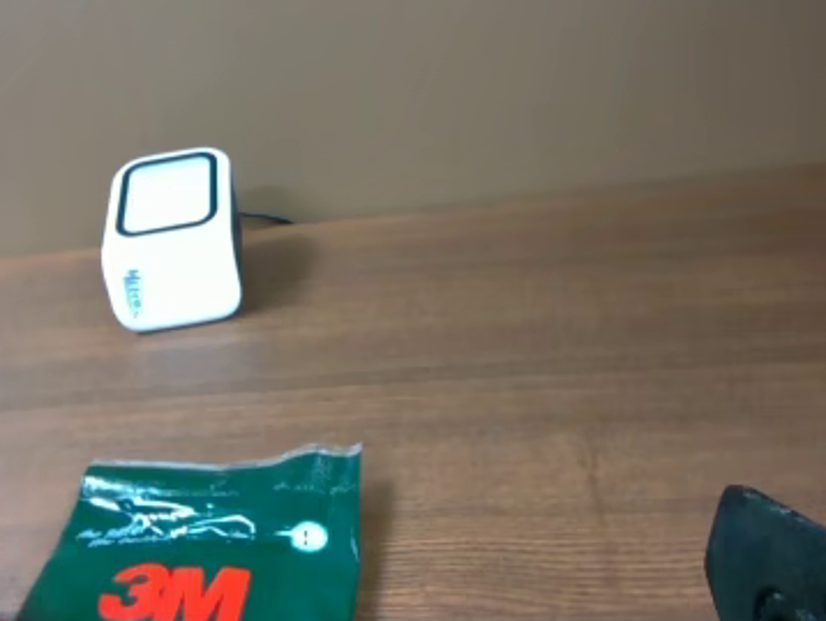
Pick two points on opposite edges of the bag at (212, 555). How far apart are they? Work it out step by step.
True size: about 13.3 cm
Opposite edges: (54, 555), (358, 555)
Size in pixels = 358 - 54 = 304 px
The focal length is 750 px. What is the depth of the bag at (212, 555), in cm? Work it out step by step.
Depth = focal length * true size / size in pixels = 750 * 13.3 / 304 = 32.8 cm
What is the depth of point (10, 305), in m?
0.58
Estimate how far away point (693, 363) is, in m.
0.40
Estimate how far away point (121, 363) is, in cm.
48.3
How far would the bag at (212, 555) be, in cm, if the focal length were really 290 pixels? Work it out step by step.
Depth = focal length * true size / size in pixels = 290 * 13.3 / 304 = 12.7 cm
